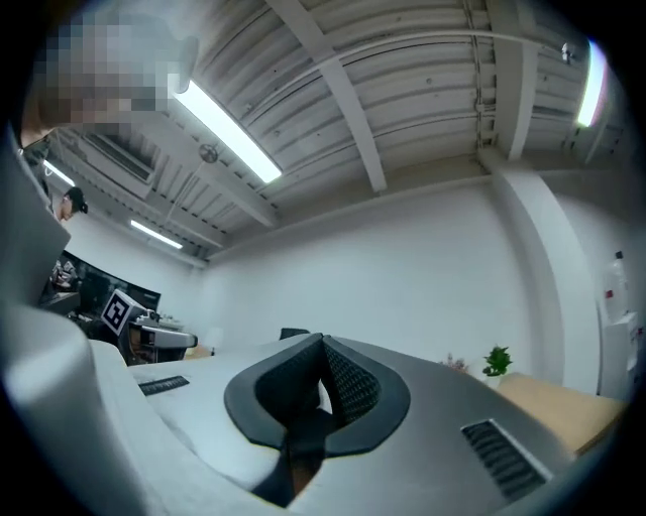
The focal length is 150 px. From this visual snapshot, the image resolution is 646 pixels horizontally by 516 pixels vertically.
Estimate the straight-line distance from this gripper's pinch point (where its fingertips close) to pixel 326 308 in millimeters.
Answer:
2589

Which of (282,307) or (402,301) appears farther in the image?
(282,307)

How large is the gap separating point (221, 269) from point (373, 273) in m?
4.87

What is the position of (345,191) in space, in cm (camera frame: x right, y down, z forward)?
(55.0, -138.8, 307.0)

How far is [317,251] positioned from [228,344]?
337.8 cm

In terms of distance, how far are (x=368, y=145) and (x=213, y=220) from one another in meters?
4.80

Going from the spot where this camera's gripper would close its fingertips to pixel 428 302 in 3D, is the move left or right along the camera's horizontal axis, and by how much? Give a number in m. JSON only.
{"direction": "right", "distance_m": 1.541}

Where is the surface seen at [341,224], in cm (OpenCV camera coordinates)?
(44.4, -67.1, 304.3)

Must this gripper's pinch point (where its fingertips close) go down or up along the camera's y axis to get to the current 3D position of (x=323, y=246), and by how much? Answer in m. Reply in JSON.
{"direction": "up", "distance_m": 0.269}

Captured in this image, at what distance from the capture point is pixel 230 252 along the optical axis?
4.81 meters

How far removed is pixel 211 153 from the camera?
59.64 inches

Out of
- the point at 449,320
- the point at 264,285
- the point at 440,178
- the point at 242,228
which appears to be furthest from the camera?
the point at 242,228

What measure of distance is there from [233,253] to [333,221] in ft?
11.66

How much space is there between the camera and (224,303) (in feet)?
13.08

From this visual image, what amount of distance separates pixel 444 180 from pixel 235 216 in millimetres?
5167

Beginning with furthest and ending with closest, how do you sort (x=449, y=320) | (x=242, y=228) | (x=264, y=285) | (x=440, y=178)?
(x=242, y=228)
(x=264, y=285)
(x=440, y=178)
(x=449, y=320)

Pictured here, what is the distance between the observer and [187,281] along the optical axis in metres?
5.46

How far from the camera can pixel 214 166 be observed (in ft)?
7.34

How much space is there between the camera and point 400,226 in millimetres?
2460

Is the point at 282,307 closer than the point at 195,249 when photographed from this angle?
Yes

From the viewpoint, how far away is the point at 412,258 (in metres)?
2.19

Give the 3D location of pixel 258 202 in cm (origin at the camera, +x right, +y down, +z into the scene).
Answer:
(-137.6, -124.7, 320.3)

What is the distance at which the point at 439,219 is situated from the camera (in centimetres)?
216.8

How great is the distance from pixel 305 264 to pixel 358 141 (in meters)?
2.38

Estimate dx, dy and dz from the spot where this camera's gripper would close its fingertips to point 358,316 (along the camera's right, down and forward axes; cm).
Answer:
(61.8, 88.8, 215.3)

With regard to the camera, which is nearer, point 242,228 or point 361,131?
point 361,131

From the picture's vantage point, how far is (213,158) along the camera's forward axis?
159.9cm
